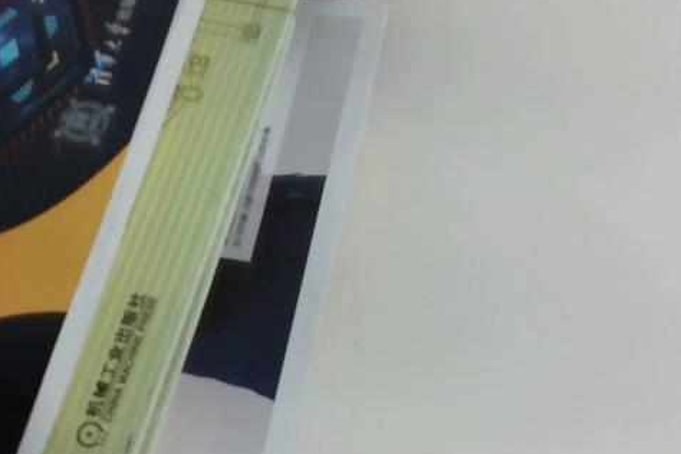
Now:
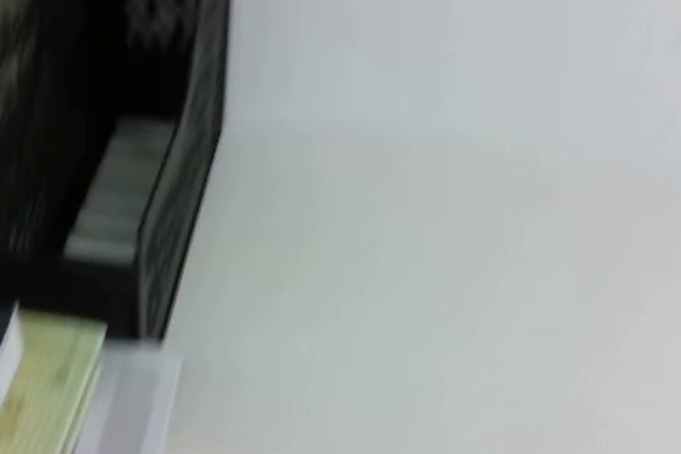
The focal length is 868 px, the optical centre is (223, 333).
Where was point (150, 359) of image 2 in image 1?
[347, 12]
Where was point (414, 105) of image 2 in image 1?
out of view
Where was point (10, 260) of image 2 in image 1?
out of view
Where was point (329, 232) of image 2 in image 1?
out of view
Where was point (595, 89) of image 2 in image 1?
out of view
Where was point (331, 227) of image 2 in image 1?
out of view
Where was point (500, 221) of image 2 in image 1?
out of view
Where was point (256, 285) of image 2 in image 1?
out of view
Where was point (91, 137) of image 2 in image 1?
out of view
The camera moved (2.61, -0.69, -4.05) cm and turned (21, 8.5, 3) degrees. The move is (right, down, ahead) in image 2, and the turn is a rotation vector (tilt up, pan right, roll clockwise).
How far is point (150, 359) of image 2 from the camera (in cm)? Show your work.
Same point in image 1: (347, 12)
Lens distortion: small
With the camera's turn undone = (347, 12) rotated by (-21, -8.5, -3) degrees = (205, 343)
Shift in x = 205 − 150 = 55 px
Pixels from centre = 205 − 223 = -18 px
Depth = (focal length × move right − pixels from centre × move ahead) / shift = (868 × 2.61 − (-18) × (-4.05)) / 55 = (2265.48 − 72.9) / 55 = 2192.58 / 55 = 39.9 cm
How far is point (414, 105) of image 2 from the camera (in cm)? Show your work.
Same point in image 1: out of view, so can't triangulate
Depth ≈ 62.1 cm
